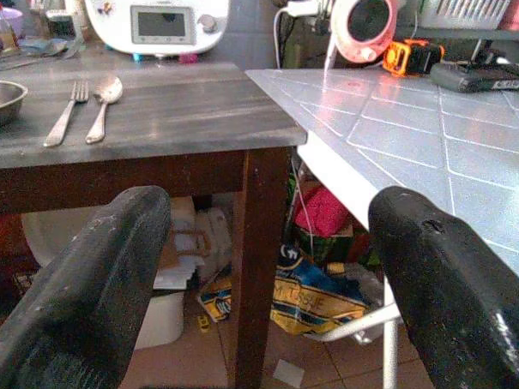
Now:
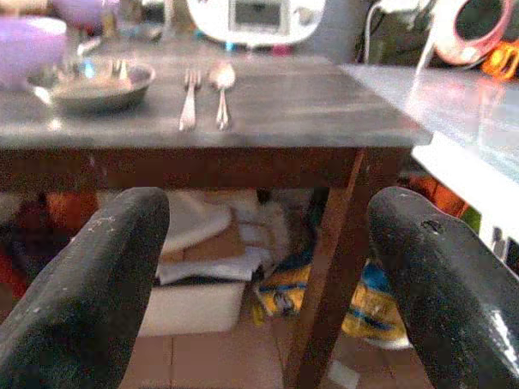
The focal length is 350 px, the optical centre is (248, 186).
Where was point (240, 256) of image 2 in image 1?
[175, 266]
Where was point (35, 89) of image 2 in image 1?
out of view
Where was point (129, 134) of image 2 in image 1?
out of view
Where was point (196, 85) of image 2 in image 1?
[82, 99]
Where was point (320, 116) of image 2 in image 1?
[200, 124]
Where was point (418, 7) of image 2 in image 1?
[318, 10]
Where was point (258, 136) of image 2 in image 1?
[130, 148]
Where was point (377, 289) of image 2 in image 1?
[310, 285]
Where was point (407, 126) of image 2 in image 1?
[285, 126]
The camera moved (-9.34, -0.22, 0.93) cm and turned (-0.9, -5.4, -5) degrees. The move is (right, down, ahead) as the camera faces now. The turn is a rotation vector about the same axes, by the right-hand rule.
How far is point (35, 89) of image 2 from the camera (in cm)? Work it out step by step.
Match in image 1: out of view, so can't triangulate
Estimated depth: about 36.1 cm
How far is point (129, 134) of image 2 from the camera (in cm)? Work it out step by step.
Match in image 1: out of view, so can't triangulate
Estimated depth: about 33.6 cm
